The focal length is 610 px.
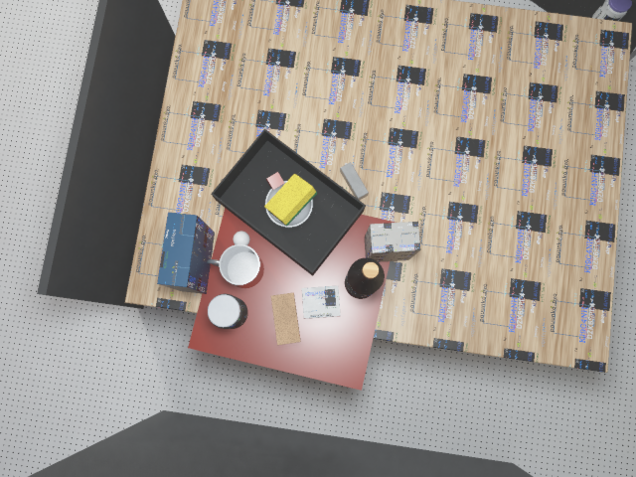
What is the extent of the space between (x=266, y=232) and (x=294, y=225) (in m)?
0.079

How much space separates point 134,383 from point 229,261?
2.750 feet

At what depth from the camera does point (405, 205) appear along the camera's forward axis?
1.496 metres

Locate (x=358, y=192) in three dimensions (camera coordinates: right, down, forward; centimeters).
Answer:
(9.6, -11.0, 146.4)

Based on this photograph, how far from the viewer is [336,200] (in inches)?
58.85

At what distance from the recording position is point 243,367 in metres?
2.070

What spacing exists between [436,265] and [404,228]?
0.708 ft

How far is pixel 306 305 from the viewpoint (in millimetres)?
1433

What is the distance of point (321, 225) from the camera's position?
1.485 meters

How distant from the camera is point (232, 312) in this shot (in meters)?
1.321

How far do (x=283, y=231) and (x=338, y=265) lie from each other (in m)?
0.156

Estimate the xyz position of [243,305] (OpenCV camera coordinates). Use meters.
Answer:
(-0.168, 0.153, 1.396)

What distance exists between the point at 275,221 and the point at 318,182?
5.76 inches

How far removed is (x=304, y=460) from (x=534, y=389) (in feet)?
2.942

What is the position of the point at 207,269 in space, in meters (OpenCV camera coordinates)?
(-0.260, 0.073, 1.440)

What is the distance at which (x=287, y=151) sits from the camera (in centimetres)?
147.1

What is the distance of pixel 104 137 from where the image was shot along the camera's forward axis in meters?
1.555

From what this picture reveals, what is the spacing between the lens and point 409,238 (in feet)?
4.265
